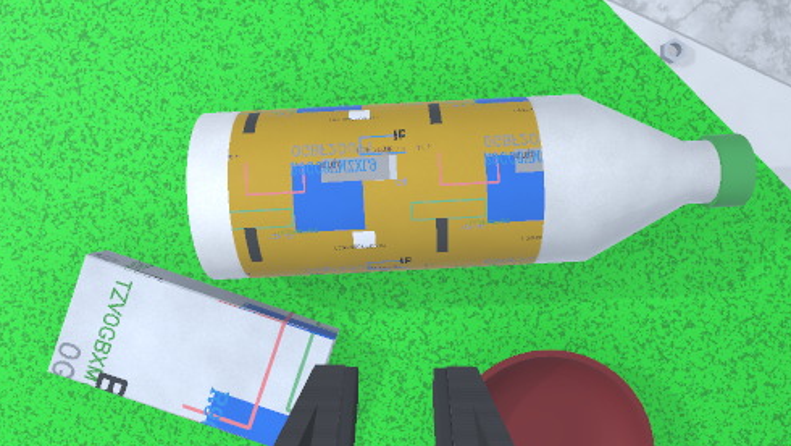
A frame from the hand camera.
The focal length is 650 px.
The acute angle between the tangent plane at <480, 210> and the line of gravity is 72°.
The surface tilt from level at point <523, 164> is 10°.
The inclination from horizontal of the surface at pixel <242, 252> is 40°.
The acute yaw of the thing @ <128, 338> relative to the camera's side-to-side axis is 19°.
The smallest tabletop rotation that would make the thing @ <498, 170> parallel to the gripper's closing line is 4°.
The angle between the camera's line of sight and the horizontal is 87°.
